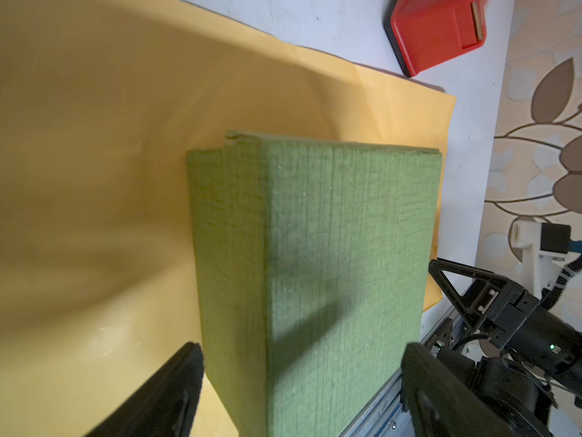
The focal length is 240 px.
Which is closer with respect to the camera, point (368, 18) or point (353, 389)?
point (353, 389)

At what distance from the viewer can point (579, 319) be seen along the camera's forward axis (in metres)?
0.481

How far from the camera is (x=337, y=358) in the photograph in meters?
0.107

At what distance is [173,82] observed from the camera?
11.7cm

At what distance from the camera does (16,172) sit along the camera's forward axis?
0.302ft

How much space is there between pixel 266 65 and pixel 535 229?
1.180 feet

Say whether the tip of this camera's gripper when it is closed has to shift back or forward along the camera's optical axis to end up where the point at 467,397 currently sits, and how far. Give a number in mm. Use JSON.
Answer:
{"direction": "back", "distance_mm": 31}

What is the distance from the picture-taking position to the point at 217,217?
0.335ft

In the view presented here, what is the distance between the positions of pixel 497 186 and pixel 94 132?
73.4 cm

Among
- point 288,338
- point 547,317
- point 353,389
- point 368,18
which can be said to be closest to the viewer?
point 288,338

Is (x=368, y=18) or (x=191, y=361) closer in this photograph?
(x=191, y=361)

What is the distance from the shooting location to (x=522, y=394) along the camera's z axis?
30.6 centimetres

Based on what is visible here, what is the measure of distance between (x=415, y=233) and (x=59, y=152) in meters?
0.169

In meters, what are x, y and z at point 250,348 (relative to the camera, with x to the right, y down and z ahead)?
(-0.014, 0.045, 0.091)

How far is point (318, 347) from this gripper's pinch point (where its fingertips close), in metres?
0.008

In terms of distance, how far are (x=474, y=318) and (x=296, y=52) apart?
1.043ft

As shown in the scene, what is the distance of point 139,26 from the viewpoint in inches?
4.18

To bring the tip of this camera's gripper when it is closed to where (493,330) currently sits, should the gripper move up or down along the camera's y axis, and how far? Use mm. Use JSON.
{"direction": "down", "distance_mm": 66}

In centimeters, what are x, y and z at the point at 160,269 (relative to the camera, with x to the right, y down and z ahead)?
(-6.5, 2.4, 12.7)

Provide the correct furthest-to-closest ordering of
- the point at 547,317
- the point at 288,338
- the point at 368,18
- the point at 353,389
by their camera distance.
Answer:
the point at 547,317
the point at 368,18
the point at 353,389
the point at 288,338

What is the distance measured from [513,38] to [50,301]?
2.624 ft

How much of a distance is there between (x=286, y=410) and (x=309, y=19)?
202mm

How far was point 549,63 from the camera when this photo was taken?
18.13 inches

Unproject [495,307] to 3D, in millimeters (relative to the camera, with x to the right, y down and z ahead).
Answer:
(227, 92, 256)

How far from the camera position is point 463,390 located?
65 mm

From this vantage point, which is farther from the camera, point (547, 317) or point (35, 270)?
point (547, 317)

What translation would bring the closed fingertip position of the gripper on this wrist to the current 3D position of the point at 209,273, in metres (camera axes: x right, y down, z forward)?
(-0.044, -0.026, 0.025)
